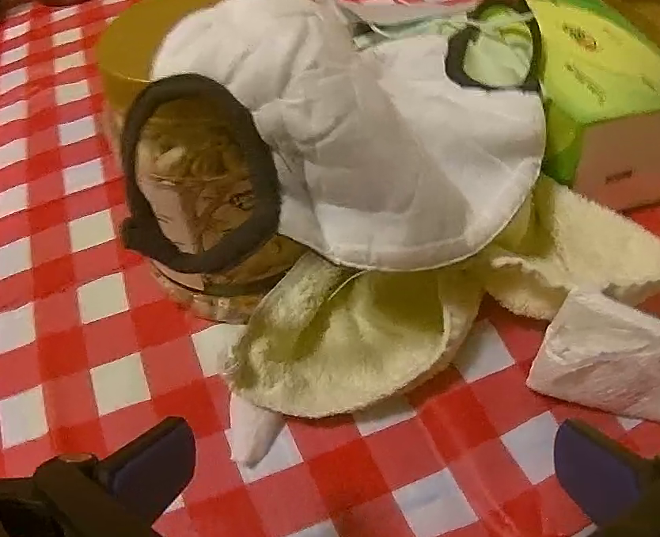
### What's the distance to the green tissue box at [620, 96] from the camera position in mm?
About 254 millimetres from the camera.

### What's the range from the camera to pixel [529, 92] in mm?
257 millimetres or so.

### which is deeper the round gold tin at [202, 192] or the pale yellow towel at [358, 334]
the pale yellow towel

